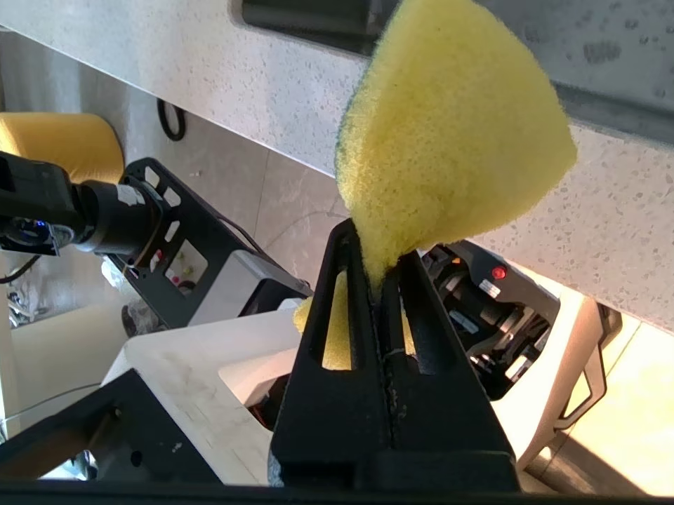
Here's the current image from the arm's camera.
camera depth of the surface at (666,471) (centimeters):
107.4
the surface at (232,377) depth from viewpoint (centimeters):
32.3
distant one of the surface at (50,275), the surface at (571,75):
surface at (50,275)
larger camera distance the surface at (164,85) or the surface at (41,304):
surface at (41,304)
